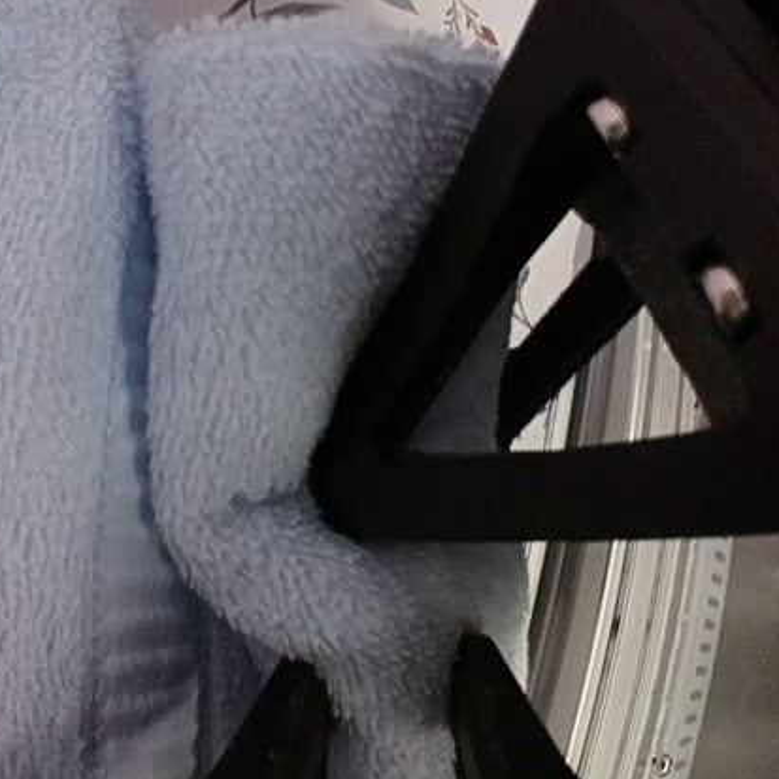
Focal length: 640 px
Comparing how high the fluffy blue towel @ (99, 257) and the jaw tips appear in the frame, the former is higher.
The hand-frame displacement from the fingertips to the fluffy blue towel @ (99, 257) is 4.5 centimeters left, 5.9 centimeters up and 2.5 centimeters forward.
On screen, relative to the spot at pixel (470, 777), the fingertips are higher.
